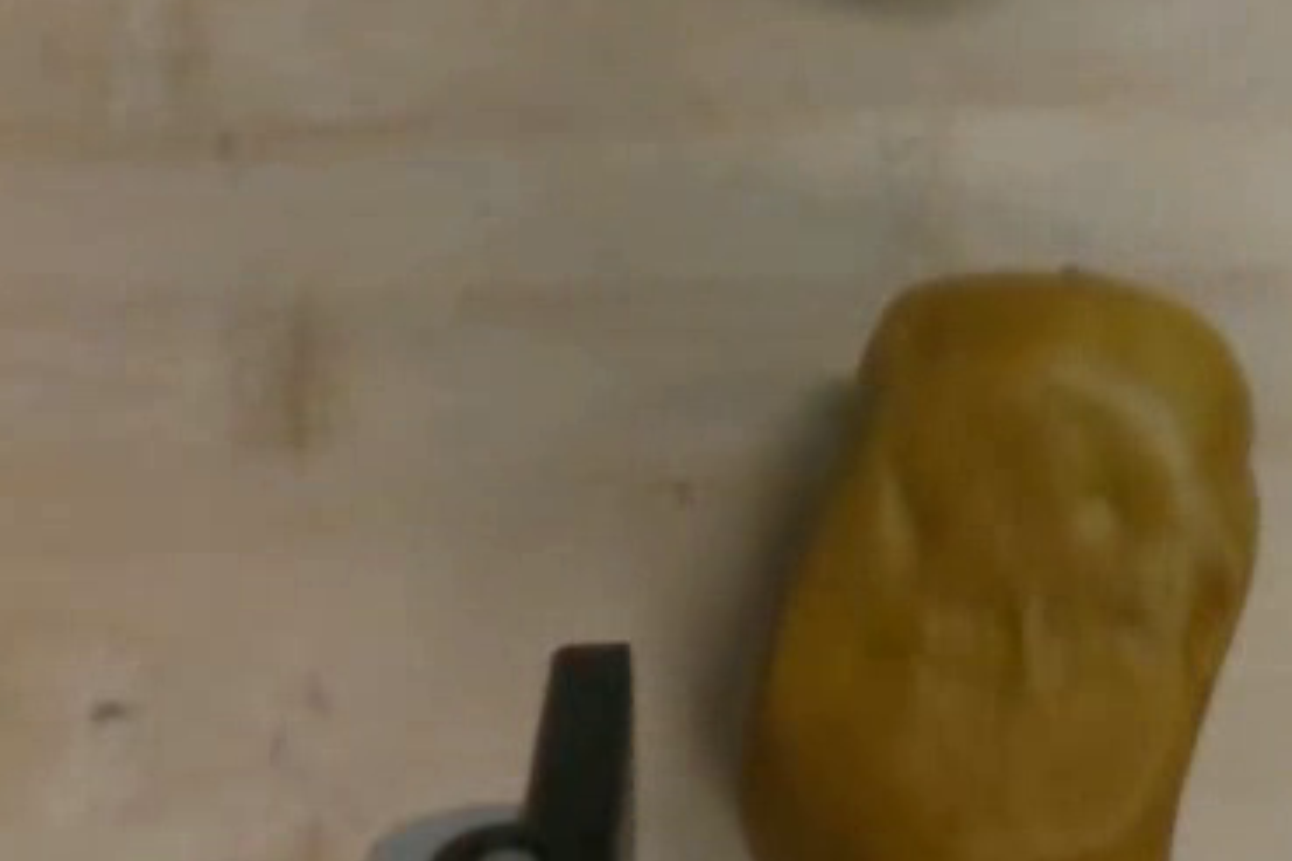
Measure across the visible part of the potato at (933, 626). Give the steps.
Physical size ~ 5.2 cm
Opposite edges: (784, 585), (1209, 702)
Size in the image = sqrt((1209 - 784)**2 + (702 - 585)**2) = 441 px
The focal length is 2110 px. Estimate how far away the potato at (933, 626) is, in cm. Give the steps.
Depth = focal length * physical size / size in the image = 2110 * 5.2 / 441 = 24.9 cm
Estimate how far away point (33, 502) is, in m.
0.30
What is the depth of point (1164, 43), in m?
0.31
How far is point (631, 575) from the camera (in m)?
0.29
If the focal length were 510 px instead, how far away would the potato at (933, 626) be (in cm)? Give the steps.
Depth = focal length * physical size / size in the image = 510 * 5.2 / 441 = 6.0 cm
